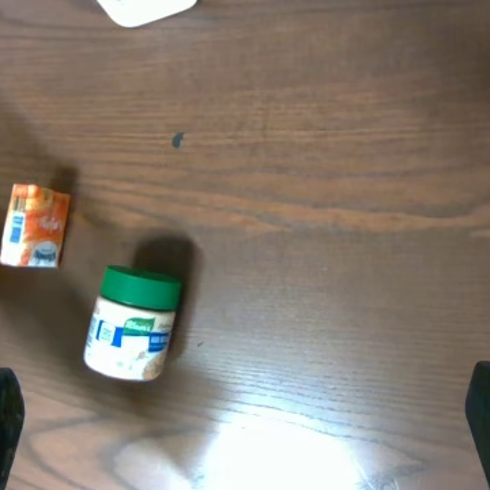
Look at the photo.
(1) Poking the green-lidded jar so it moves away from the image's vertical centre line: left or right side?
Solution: right
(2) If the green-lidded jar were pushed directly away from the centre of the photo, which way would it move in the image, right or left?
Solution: left
